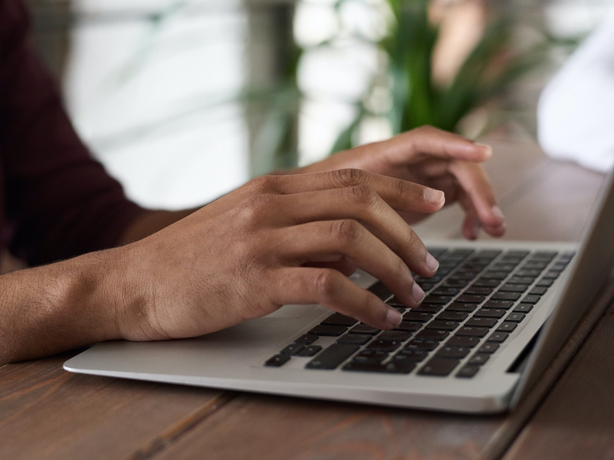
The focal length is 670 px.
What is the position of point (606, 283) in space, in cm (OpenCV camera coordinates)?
(27, 5, 61)

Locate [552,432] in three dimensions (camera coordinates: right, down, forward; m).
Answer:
(0.12, 0.10, 0.34)

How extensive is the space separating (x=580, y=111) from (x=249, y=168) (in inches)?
75.7

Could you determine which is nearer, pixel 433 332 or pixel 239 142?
pixel 433 332

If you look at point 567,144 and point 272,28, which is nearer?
point 567,144

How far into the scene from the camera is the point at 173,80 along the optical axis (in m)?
2.71

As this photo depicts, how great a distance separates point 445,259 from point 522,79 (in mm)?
2103

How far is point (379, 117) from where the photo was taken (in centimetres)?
233

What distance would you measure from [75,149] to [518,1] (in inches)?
88.1

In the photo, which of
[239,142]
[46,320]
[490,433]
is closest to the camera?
[490,433]

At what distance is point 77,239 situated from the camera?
1.04 m

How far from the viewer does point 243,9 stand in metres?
2.80

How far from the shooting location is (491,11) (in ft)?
8.95

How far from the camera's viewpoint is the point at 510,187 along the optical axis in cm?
105

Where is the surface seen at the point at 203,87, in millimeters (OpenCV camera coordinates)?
(-437, -603, 2825)

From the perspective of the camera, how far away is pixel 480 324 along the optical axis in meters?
0.45

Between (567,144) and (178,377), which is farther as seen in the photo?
(567,144)

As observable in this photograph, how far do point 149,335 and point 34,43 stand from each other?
209 cm

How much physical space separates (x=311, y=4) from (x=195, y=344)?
230 cm

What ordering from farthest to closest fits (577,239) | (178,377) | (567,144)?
1. (567,144)
2. (577,239)
3. (178,377)

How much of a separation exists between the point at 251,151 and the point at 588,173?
78.3 inches

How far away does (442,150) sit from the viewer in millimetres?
717

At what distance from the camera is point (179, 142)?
8.97 ft
